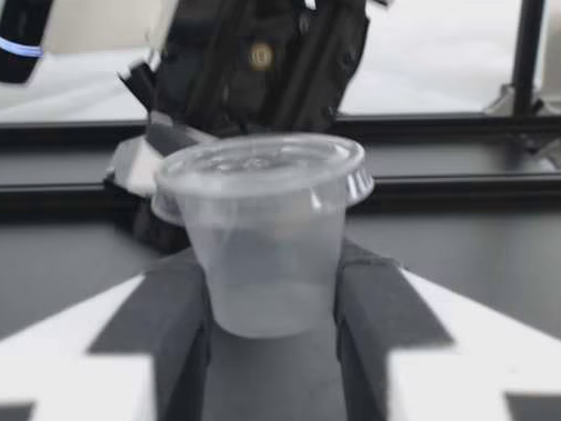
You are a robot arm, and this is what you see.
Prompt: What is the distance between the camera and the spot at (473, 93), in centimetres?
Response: 87.1 cm

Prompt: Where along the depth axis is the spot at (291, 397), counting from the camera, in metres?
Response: 0.383 m

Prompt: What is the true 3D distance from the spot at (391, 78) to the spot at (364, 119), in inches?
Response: 6.6 in

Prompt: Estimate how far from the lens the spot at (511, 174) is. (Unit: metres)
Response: 0.598 m

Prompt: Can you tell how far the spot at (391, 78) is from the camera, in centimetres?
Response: 89.1 cm

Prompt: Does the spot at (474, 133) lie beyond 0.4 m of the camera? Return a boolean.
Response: True

